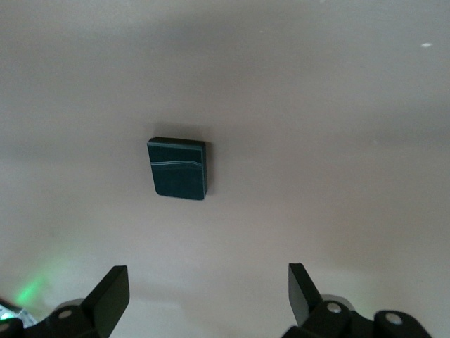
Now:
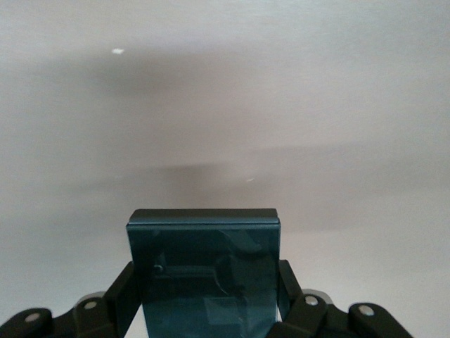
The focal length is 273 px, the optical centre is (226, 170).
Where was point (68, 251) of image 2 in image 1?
[315, 196]
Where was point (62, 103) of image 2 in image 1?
[371, 85]
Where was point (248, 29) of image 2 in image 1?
out of view
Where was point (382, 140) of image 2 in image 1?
out of view
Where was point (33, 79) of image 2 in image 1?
[357, 67]
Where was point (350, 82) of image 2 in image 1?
out of view
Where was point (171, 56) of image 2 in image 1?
out of view
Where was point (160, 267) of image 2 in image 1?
moved
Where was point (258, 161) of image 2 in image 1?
out of view
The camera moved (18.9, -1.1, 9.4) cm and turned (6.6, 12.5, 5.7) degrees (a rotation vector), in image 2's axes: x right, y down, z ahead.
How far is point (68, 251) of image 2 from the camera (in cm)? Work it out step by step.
Match in image 1: (315, 196)
Lens distortion: small
With the camera's turn undone = (315, 196) rotated by (-6.6, -12.5, -5.7) degrees = (257, 220)
Parallax in x = 257 - 68 = 189 px
Pixels from centre = 257 - 226 = 31 px
Depth = (focal length * move right - pixels from centre * move ahead) / parallax = (273 * 18.9 - 31 * 9.4) / 189 = (5159.7 - 291.4) / 189 = 4868.3 / 189 = 25.8 cm
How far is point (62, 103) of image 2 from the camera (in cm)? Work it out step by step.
Match in image 1: (371, 85)
Lens distortion: small
With the camera's turn undone = (371, 85) rotated by (-6.6, -12.5, -5.7) degrees = (292, 114)
Parallax in x = 292 - 62 = 230 px
Pixels from centre = 292 - 226 = 66 px
Depth = (focal length * move right - pixels from centre * move ahead) / parallax = (273 * 18.9 - 66 * 9.4) / 230 = (5159.7 - 620.4) / 230 = 4539.3 / 230 = 19.7 cm
